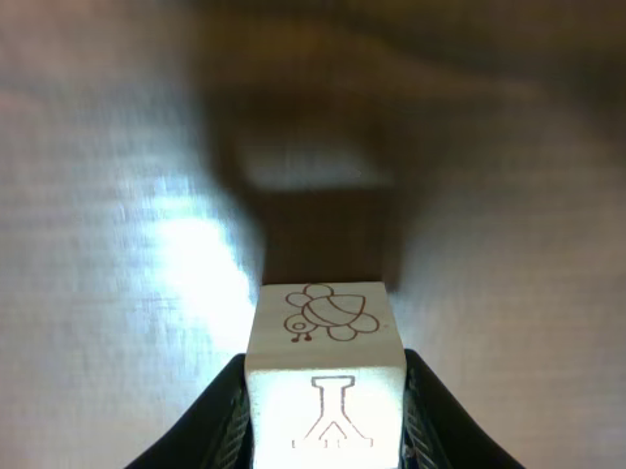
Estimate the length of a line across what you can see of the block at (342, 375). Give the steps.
Real size ≈ 2.9 cm
Edge pixels: (245, 375), (404, 375)
Size in the image = 404 - 245 = 159 px
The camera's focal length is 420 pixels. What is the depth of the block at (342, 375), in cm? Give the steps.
Depth = focal length × real size / size in the image = 420 × 2.9 / 159 = 7.7 cm
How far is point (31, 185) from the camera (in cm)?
9.0
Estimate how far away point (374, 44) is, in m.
0.080
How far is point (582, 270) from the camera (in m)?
0.106
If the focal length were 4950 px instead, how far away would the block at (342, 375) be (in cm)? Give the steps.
Depth = focal length × real size / size in the image = 4950 × 2.9 / 159 = 90.3 cm
